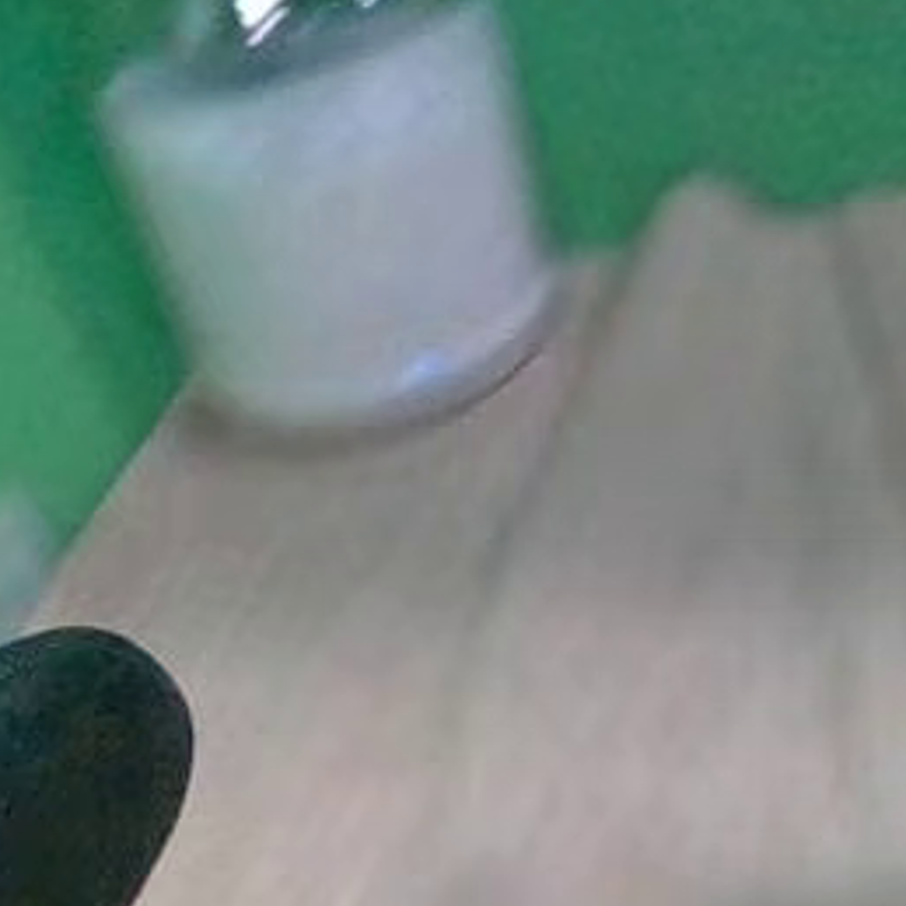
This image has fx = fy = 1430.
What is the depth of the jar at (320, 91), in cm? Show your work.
Physical span ~ 10.8 cm
Endpoints: (107, 145), (504, 46)
Span in pixels = sqrt((504 - 107)**2 + (145 - 46)**2) = 409 px
Depth = focal length * physical span / span in pixels = 1430 * 10.8 / 409 = 37.8 cm
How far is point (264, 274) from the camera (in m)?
0.363
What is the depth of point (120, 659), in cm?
9.6
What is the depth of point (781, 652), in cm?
27.8
